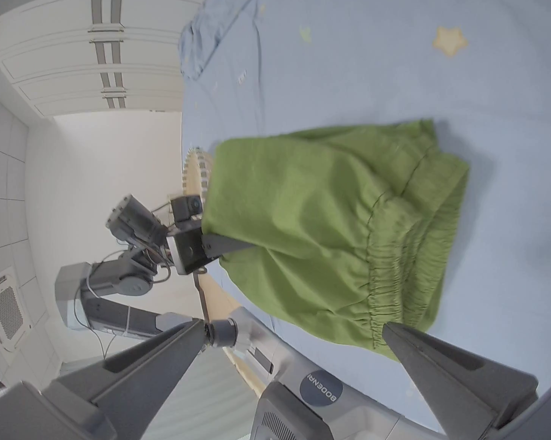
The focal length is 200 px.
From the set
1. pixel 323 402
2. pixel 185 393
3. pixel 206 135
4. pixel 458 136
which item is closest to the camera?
pixel 458 136

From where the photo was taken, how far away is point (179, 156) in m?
3.140

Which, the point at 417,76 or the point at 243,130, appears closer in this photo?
the point at 417,76

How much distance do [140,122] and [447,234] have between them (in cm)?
386.4

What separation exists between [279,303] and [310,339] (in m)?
0.174

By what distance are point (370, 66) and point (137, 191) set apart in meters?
3.610

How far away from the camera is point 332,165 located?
0.144 meters

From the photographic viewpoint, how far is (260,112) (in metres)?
0.373

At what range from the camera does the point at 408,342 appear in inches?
2.31

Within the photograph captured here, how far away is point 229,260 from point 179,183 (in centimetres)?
343.4

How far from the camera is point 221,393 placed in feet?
6.387

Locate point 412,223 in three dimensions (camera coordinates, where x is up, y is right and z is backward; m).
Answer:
(-0.001, 0.099, -0.121)

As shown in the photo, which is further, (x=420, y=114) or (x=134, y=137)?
(x=134, y=137)

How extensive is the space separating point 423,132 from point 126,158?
372.3 cm

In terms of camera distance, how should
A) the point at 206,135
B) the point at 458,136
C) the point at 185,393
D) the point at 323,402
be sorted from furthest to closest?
the point at 185,393, the point at 206,135, the point at 323,402, the point at 458,136

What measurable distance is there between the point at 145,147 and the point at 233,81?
10.562ft

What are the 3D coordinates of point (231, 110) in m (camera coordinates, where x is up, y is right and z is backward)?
(0.298, -0.121, -0.488)

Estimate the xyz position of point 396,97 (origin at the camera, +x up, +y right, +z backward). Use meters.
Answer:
(0.131, 0.124, -0.162)

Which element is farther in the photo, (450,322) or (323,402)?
(323,402)

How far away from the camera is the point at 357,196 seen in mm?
148

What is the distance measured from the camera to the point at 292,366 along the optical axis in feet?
1.100

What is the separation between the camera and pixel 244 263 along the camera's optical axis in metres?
0.234

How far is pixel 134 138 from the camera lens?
269.1cm
